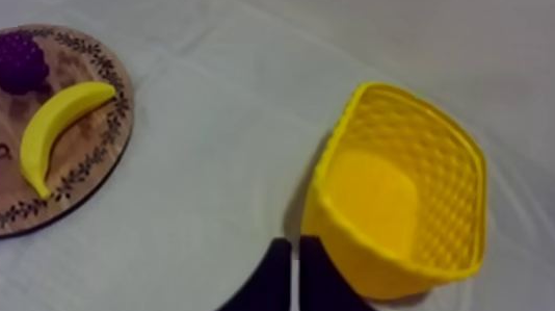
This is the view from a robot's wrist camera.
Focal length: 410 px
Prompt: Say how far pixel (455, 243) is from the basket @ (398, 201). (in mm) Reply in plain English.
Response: Around 105 millimetres.

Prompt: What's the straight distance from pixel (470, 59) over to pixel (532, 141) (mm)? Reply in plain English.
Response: That's roughly 197 millimetres.

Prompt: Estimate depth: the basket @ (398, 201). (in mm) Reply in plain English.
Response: Depth: 477 millimetres.

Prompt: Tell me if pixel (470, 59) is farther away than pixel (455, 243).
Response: Yes

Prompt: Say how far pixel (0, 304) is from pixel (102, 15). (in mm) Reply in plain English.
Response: The distance is about 412 millimetres.

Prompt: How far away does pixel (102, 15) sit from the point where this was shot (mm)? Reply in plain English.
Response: Around 523 millimetres.

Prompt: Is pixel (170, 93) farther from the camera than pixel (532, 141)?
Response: No

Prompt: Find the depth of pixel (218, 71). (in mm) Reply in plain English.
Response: Estimated at 519 millimetres.

